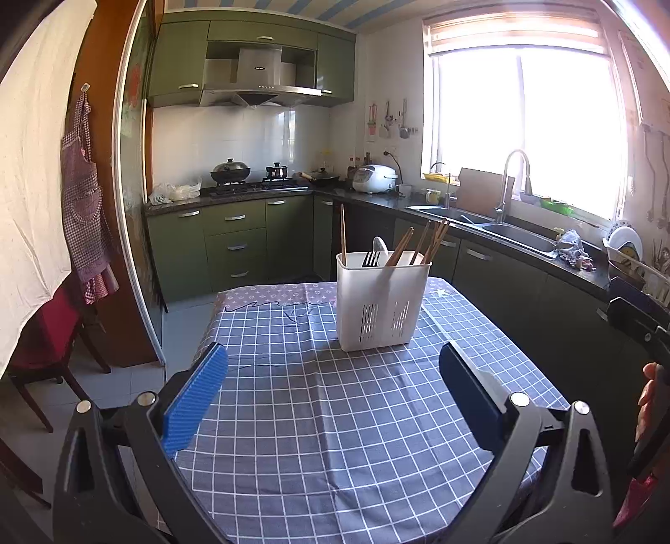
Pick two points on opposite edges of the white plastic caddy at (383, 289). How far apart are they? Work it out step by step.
Real size: about 15.9 cm
Endpoints: (383, 254), (383, 346)
Size in the image = 346 - 254 = 92 px
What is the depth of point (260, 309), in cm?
54.0
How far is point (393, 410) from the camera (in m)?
0.313
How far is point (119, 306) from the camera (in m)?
0.989
